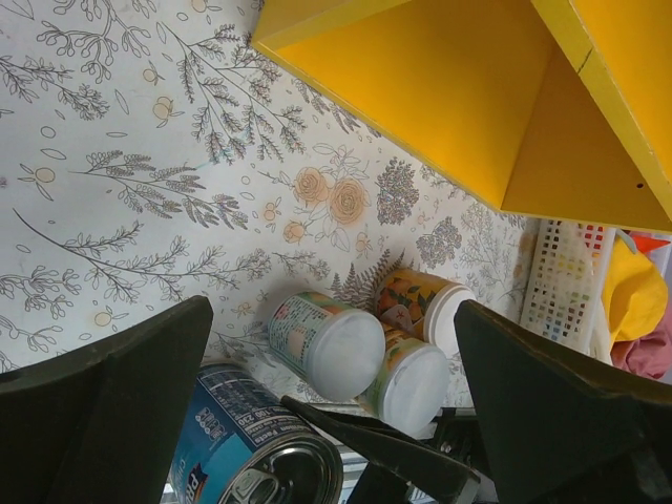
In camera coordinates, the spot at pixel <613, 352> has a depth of 55.5 cm.
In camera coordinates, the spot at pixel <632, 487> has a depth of 6.2 cm.
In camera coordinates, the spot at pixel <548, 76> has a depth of 46.9 cm.
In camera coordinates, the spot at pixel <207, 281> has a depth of 28.7 cm.
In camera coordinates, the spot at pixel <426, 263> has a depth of 43.2 cm.
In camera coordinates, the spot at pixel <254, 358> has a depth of 32.4 cm.
